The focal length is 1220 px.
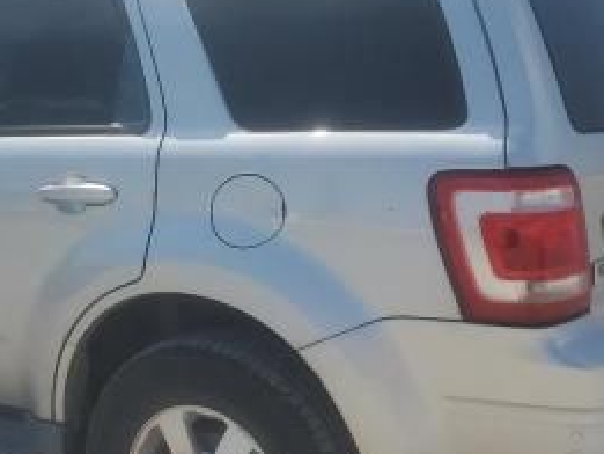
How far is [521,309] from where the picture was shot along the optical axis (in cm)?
289

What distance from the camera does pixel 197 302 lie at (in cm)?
327

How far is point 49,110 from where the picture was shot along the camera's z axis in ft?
11.8

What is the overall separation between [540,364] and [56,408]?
1420 mm

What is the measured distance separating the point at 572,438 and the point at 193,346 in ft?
3.15

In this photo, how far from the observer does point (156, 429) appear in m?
3.30

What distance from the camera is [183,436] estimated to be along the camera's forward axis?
10.7 feet

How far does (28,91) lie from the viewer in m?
3.64

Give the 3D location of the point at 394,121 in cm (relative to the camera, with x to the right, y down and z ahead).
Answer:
(22, -26, 305)

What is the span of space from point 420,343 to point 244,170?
63cm

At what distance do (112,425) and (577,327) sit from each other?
4.14 feet

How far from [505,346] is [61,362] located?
1.29 meters

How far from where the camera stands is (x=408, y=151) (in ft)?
9.76

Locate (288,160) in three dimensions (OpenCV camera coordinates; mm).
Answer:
(-37, -166, 3099)

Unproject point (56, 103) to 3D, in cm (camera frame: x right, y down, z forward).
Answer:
(-73, -37, 358)

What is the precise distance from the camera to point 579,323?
2.97 m

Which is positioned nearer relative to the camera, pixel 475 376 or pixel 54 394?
pixel 475 376

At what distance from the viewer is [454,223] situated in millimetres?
2899

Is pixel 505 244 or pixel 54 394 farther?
pixel 54 394

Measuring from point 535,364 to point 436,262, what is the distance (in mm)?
322
